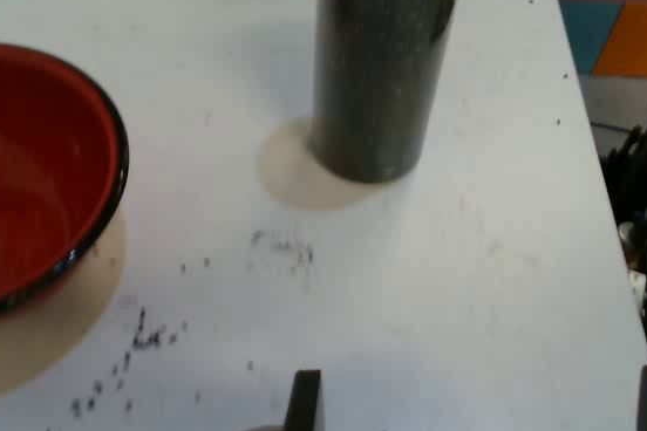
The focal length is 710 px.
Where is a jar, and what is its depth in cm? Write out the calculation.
Position in the image: (380, 91)
Opposite edges: (314, 78), (435, 86)
Apparent size = sqrt((435 - 314)**2 + (86 - 78)**2) = 121 px
Real size ~ 6.0 cm
Distance from the camera = focal length * real size / apparent size = 710 * 6.0 / 121 = 35.2 cm
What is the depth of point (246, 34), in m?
0.454
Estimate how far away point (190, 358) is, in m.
0.337
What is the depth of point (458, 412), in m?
0.330
